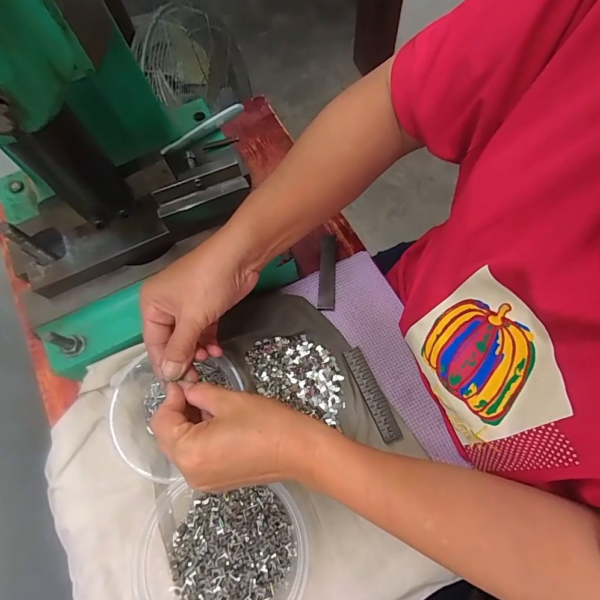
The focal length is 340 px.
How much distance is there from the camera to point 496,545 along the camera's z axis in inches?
7.05

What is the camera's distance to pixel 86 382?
0.34 metres

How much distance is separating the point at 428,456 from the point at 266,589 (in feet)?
0.60

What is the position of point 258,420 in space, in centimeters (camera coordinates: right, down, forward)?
(-2.7, 7.9, 21.9)

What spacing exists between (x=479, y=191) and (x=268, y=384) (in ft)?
0.82

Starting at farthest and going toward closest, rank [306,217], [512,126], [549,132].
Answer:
[306,217] → [512,126] → [549,132]

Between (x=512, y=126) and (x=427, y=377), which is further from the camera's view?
(x=427, y=377)

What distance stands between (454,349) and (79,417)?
0.37m

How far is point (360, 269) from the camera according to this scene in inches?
15.99

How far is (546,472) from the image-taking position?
20.3 cm

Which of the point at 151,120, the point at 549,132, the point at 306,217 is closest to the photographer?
the point at 549,132

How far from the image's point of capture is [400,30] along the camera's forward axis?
1.37 meters

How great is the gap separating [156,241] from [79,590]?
33.8 centimetres

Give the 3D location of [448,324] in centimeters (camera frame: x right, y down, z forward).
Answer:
(12.3, 2.1, 27.9)

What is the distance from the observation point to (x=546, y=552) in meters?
0.17

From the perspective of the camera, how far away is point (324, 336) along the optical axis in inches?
14.61

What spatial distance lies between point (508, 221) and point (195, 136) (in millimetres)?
357

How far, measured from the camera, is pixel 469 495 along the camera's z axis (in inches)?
7.78

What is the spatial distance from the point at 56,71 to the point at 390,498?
0.33 m

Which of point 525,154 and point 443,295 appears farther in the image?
point 443,295

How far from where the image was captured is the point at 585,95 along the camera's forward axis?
17.9cm

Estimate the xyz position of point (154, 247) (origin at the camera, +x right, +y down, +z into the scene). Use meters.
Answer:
(-0.144, -0.051, 0.354)

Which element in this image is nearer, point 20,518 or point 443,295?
point 443,295
